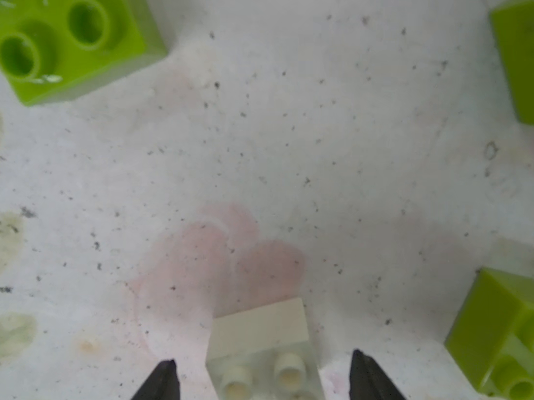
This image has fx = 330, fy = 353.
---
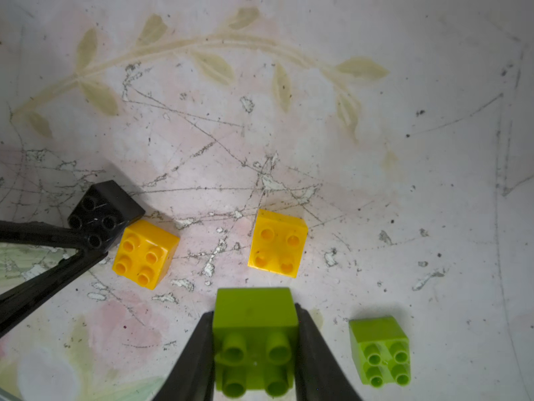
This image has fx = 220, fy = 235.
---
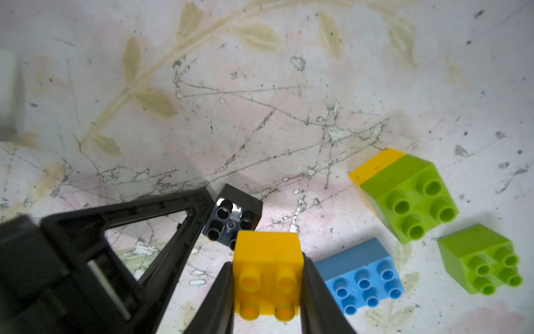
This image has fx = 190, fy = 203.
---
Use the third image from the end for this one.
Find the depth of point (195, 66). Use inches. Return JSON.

{"result_in": 3.5}

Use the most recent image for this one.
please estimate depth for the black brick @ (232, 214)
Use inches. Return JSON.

{"result_in": 5.0}

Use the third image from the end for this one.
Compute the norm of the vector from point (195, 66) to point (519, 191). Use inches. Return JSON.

{"result_in": 4.2}

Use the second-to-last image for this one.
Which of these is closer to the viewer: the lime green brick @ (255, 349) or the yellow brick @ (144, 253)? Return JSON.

{"result": "lime green brick"}

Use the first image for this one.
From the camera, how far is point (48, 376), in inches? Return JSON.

{"result_in": 4.8}

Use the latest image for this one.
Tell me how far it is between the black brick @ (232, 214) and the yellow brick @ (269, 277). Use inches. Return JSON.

{"result_in": 2.1}

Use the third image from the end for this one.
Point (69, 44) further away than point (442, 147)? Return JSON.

{"result": false}

